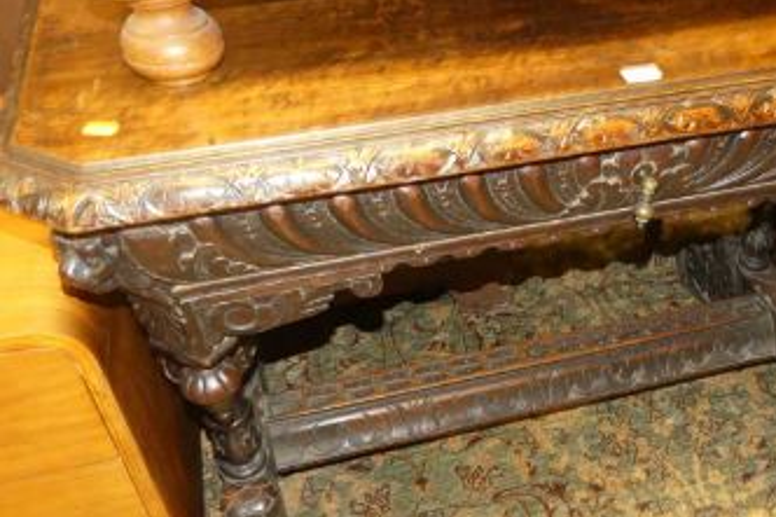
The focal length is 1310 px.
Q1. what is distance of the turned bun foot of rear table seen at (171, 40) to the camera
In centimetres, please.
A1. Estimated at 137.8 centimetres.

